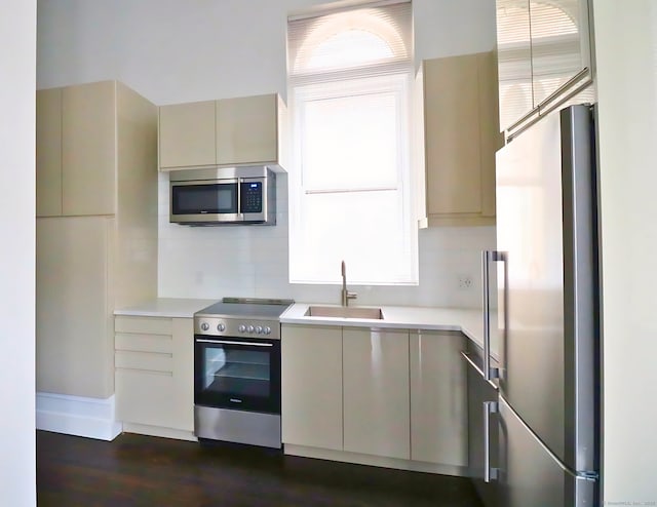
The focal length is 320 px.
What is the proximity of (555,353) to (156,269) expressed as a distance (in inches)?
115

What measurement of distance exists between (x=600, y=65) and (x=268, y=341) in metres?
1.98

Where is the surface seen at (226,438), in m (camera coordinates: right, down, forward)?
(-0.69, 1.25, 2.15)

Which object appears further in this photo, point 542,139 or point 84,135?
point 84,135

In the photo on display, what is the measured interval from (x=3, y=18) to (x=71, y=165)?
1429mm

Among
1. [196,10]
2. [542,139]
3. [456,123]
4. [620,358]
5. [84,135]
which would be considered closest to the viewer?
[620,358]

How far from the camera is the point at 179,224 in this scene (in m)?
2.67

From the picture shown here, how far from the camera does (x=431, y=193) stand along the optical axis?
2.04m

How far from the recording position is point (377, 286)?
8.27ft

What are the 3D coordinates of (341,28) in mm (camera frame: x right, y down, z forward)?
(106, -1861, 2643)

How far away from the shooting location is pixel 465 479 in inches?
74.9

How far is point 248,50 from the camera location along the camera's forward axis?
8.99 feet

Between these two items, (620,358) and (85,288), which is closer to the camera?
(620,358)

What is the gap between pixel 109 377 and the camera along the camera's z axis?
7.52ft

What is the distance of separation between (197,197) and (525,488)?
8.19 feet

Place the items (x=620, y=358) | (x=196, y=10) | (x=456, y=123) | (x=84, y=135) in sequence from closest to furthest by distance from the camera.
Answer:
(x=620, y=358), (x=456, y=123), (x=84, y=135), (x=196, y=10)

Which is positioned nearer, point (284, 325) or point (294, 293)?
point (284, 325)

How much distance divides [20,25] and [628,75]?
2.08m

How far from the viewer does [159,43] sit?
2.92m

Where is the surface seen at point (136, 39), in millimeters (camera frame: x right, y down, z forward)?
(-1787, -1987, 2971)

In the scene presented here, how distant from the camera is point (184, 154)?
2.46 meters

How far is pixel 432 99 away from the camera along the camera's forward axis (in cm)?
203

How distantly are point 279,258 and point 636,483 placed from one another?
2277 mm
